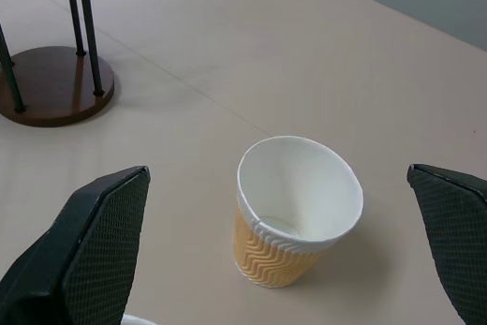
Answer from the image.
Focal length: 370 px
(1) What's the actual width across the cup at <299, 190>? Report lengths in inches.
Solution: 2.7 inches
